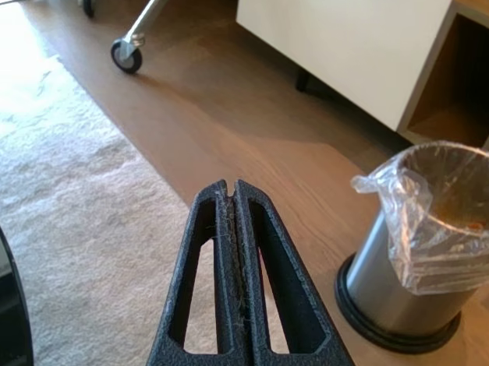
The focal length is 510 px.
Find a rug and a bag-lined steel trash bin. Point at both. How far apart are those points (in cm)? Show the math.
Rug: at (90, 212), depth ~ 109.7 cm
Bag-lined steel trash bin: at (448, 240), depth ~ 66.9 cm
Offset in the image plane ~ 55.4 cm
Depth offset = 109.7 - 66.9 = 42.8 cm
Total distance = sqrt(offset in the image plane**2 + depth offset**2) = sqrt(55.4**2 + 42.8**2) = 70.0 cm
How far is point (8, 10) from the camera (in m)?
1.698
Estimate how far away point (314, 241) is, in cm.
107.3
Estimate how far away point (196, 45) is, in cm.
159.3
